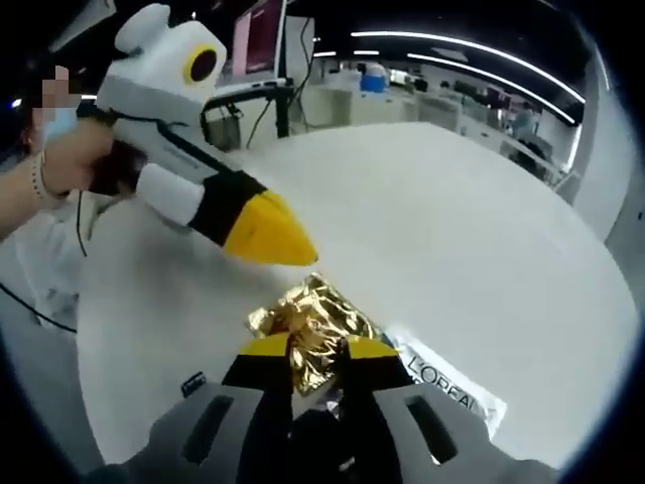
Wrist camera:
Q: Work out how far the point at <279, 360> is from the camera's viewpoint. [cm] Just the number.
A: 7.9
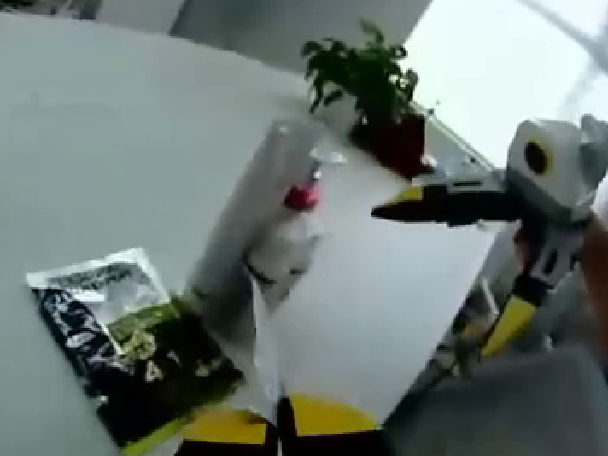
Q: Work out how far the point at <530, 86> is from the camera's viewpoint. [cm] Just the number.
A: 187.4
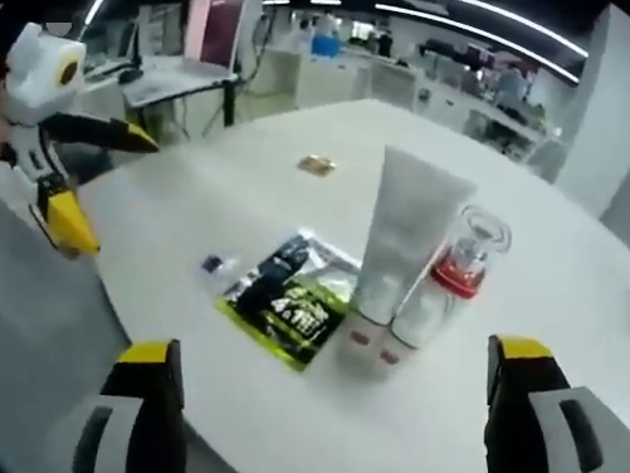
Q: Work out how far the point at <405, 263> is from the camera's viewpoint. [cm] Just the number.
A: 17.6
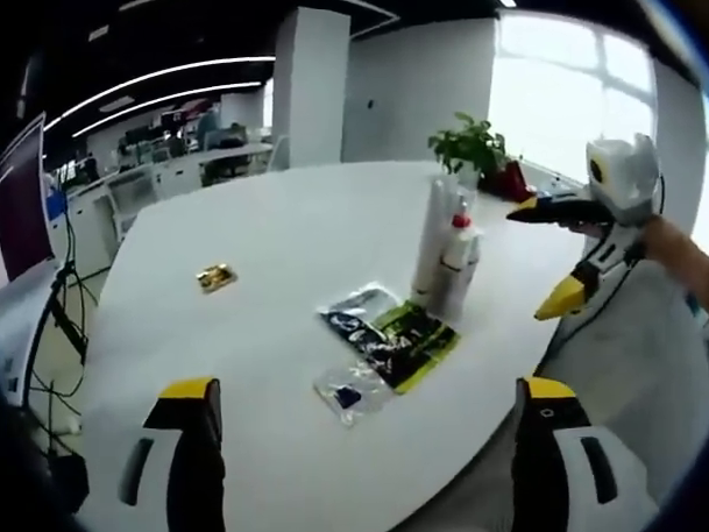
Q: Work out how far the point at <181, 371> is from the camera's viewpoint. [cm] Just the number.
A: 22.3
